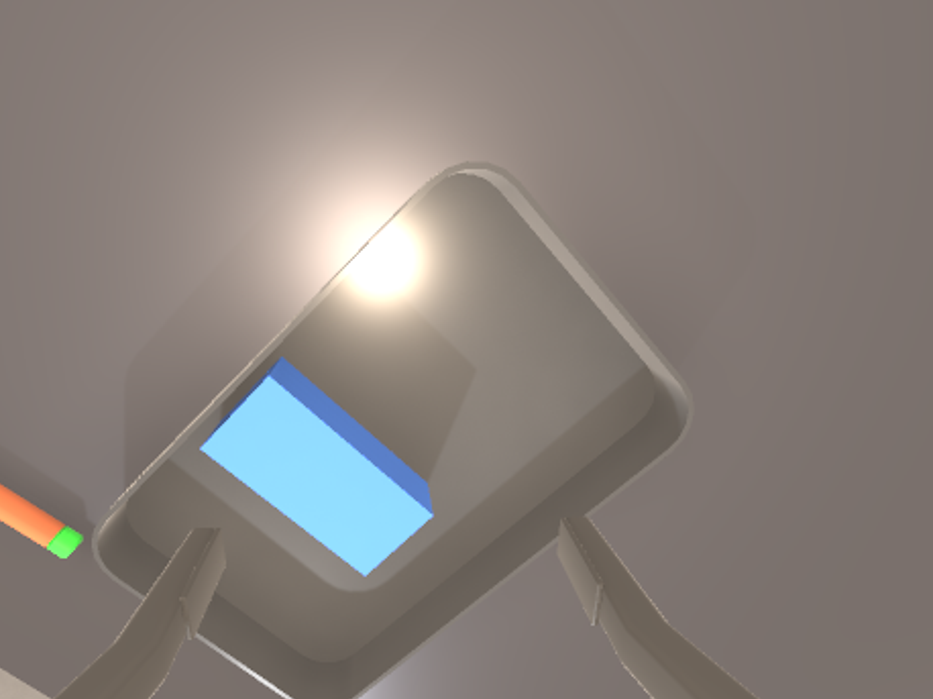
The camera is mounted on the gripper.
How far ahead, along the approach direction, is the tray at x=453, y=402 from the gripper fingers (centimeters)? 10.4 cm from the fingertips.
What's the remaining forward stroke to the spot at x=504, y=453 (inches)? About 4.1 in along the axis.
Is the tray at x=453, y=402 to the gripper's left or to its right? I'd say right.
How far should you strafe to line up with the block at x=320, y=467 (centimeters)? For the block at x=320, y=467: 2.5 cm to the left.
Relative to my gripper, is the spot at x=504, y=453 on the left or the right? Hmm, right.
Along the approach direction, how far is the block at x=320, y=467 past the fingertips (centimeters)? 7.9 cm ahead.
